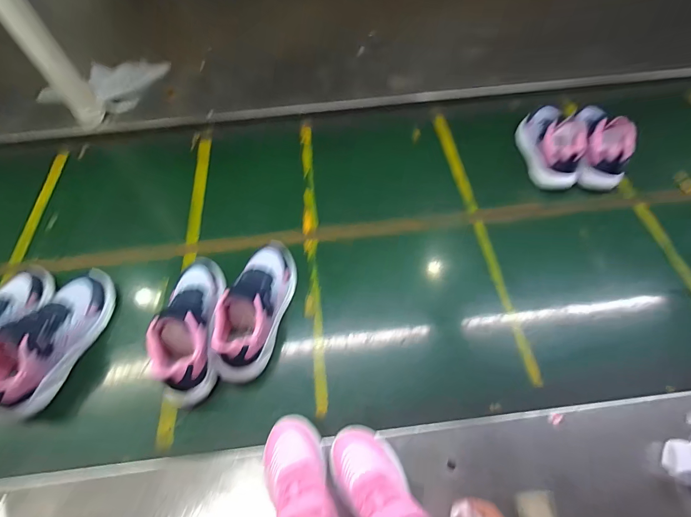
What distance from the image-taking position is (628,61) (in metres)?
1.68

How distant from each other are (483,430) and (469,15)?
6.726 feet

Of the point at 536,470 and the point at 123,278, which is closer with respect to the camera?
the point at 536,470

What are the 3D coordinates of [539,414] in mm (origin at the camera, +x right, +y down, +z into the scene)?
(281, 225, 499)

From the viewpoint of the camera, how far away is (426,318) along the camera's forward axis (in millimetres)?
753

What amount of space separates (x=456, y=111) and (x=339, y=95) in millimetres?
327

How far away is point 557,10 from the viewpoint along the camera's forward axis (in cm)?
170.0

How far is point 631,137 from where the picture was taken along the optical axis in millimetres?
683

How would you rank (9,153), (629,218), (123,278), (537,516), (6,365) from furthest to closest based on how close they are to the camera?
1. (9,153)
2. (629,218)
3. (123,278)
4. (6,365)
5. (537,516)

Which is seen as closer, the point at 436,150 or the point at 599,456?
the point at 599,456

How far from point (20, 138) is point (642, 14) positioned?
2.42 meters

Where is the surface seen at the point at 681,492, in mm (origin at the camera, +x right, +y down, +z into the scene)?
(432, 301, 443)

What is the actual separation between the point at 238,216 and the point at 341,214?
0.742 ft

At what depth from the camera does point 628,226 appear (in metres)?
0.73

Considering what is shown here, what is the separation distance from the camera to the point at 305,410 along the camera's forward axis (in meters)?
0.54

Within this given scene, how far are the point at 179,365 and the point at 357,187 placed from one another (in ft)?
1.60

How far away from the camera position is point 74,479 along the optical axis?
1.551 ft

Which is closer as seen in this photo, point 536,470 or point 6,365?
point 536,470

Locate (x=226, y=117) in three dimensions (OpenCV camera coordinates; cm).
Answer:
(-30.4, -35.9, 88.0)

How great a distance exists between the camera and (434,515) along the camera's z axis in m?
0.45

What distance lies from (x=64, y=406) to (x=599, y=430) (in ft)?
2.71

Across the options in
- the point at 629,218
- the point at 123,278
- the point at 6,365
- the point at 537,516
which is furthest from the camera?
the point at 629,218

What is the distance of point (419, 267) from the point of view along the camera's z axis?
0.77 meters
